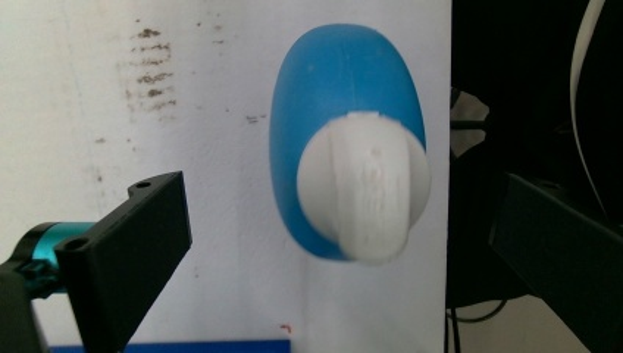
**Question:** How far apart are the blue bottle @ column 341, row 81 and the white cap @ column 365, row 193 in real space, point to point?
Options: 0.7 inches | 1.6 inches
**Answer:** 1.6 inches

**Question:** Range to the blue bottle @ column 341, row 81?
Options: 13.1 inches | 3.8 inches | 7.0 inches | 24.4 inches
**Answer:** 3.8 inches

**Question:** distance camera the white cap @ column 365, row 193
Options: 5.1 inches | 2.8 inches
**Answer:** 2.8 inches

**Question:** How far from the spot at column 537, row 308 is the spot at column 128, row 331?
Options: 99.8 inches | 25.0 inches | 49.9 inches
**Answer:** 49.9 inches

